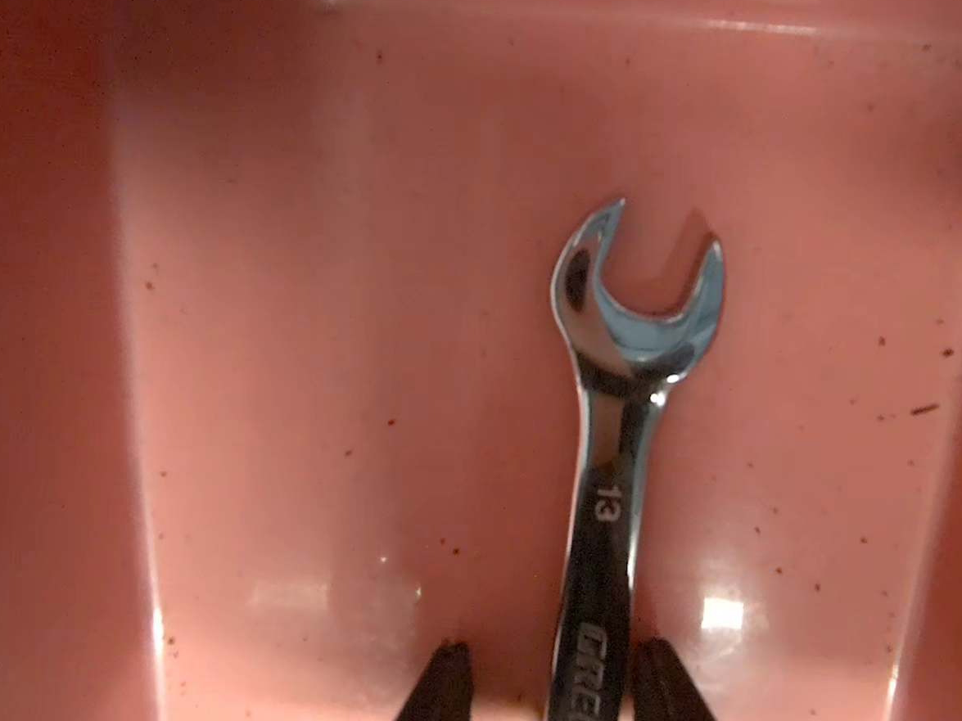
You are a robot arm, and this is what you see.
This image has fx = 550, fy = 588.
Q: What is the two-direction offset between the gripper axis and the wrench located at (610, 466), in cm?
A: right: 0.9, up: 3.3
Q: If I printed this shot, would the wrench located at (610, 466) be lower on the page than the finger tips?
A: no
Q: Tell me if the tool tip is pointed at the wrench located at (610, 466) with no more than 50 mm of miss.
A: yes
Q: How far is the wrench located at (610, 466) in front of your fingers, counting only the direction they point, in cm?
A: 1.0
